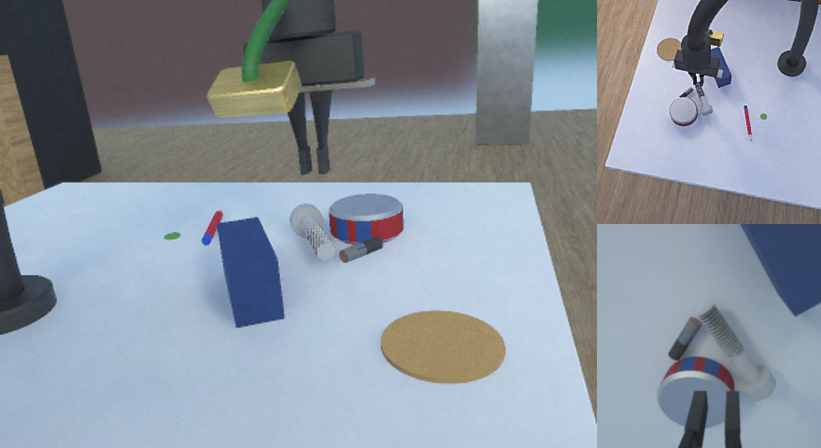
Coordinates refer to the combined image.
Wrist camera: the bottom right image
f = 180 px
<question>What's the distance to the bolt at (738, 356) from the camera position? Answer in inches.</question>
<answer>6.8</answer>
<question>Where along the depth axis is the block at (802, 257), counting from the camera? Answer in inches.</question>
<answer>4.0</answer>
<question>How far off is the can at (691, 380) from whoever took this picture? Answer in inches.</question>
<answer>7.2</answer>
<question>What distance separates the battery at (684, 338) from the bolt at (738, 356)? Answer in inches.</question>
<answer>2.2</answer>
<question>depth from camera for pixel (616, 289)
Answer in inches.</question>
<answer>7.5</answer>
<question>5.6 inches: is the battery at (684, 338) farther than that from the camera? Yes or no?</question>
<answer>Yes</answer>
